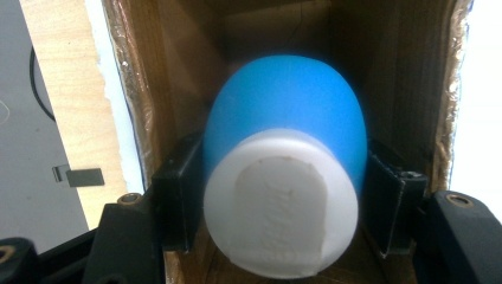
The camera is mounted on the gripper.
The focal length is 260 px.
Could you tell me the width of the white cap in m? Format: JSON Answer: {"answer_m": 0.040}
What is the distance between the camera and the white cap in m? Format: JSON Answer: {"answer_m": 0.067}
